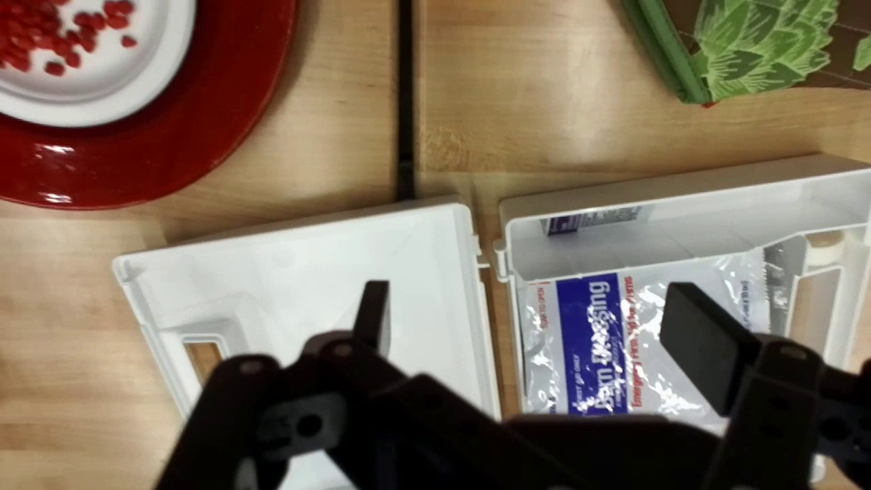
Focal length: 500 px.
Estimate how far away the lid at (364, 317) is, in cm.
31.4
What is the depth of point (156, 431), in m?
0.371
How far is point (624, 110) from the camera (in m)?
0.286
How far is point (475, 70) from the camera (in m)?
0.275
